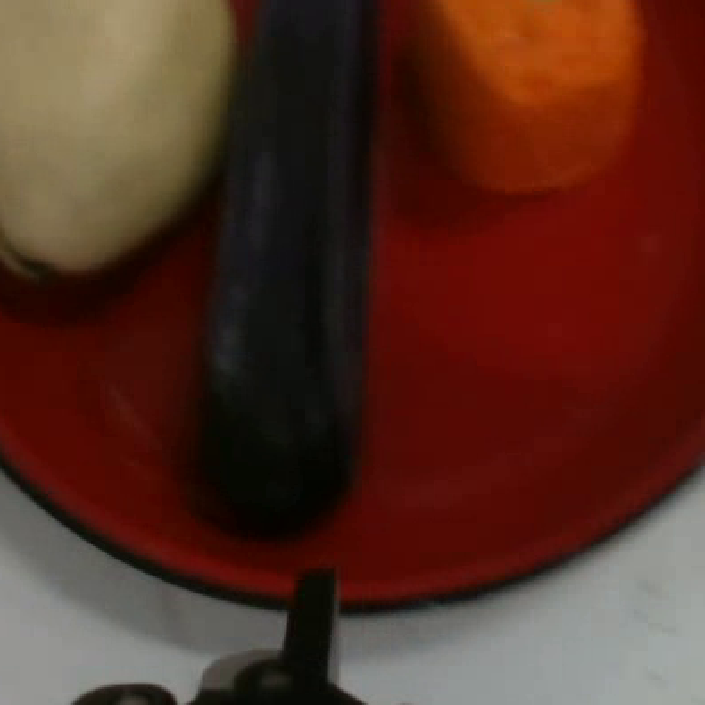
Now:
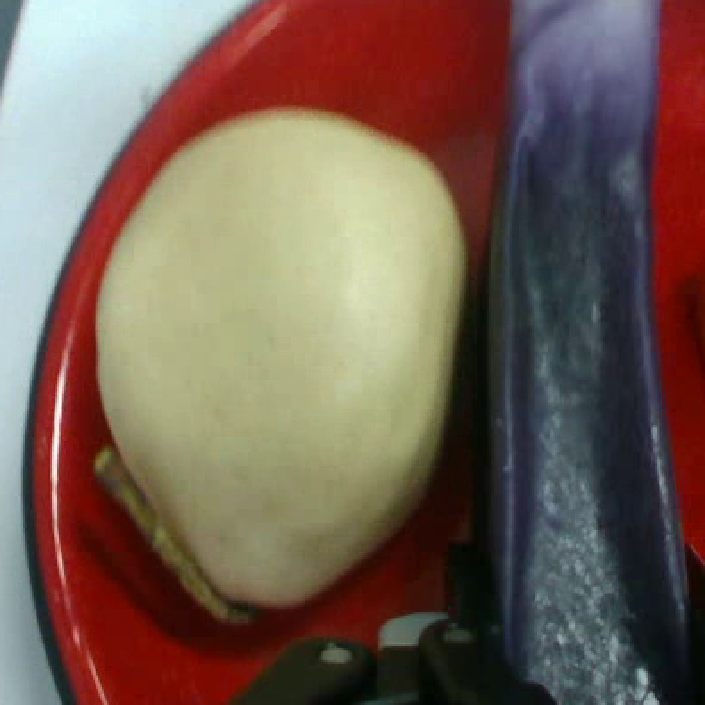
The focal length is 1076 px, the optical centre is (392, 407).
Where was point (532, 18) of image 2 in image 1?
out of view
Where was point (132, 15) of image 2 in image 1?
out of view
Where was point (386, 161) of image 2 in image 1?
out of view
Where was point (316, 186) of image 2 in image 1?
out of view
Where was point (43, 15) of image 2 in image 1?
out of view
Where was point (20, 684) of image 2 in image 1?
out of view
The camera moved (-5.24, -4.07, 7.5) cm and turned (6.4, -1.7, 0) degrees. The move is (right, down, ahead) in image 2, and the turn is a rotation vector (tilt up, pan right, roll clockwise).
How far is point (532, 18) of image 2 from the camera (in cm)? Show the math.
In image 1: out of view, so can't triangulate
Depth ≈ 18.5 cm
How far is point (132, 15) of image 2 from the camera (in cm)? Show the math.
In image 1: out of view, so can't triangulate
Depth ≈ 28.9 cm
